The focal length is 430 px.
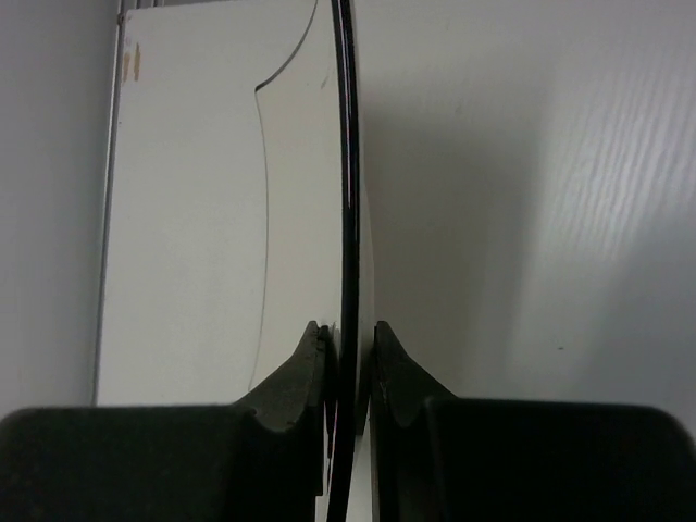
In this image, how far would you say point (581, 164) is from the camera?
18.4cm

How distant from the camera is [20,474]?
0.103 ft

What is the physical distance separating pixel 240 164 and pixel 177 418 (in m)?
0.289

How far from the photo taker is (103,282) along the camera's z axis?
438 mm

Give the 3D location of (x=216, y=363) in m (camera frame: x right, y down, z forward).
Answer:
(-0.105, 0.077, 0.329)

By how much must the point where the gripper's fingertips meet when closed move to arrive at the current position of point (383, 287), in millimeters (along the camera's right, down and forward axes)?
(19, -10, 96)

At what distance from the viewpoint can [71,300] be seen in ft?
1.529

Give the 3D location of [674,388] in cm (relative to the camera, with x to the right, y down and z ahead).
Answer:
(12.9, 5.0, 16.9)

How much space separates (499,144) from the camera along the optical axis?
20.3 centimetres

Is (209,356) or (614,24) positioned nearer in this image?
(614,24)

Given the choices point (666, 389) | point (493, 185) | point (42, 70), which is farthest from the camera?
point (42, 70)

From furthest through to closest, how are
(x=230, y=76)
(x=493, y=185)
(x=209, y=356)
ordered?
(x=209, y=356), (x=230, y=76), (x=493, y=185)

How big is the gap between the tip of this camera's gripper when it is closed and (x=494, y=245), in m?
0.097

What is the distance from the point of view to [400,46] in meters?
0.231

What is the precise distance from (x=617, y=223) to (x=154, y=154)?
0.341m

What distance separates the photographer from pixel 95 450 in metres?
0.032

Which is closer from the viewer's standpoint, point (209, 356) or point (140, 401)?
point (209, 356)

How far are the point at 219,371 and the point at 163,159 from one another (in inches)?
7.06

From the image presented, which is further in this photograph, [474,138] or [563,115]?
[474,138]

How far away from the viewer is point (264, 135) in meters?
0.289

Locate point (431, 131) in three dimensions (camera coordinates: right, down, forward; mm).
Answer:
(41, -69, 223)

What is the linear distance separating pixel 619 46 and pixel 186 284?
1.029 feet

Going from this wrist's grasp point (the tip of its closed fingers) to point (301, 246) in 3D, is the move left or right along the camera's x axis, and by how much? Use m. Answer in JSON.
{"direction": "left", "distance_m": 0.031}

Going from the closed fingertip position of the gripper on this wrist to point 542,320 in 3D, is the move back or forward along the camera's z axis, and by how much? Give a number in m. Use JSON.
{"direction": "forward", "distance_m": 0.048}

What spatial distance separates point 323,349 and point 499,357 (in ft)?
0.412

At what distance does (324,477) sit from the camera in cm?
10.1

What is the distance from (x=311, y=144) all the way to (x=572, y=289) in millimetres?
169
